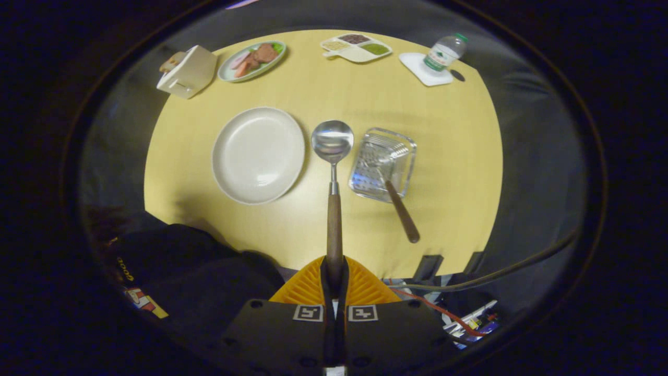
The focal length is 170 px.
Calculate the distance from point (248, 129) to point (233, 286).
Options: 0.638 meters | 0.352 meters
0.352 meters
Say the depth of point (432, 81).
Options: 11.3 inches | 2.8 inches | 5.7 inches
11.3 inches
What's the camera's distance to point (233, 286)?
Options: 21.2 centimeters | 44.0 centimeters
21.2 centimeters
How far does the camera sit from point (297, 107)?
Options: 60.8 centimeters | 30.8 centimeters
30.8 centimeters
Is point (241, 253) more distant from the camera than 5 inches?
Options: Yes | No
Yes
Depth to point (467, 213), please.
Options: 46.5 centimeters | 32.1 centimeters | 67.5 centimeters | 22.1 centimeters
32.1 centimeters
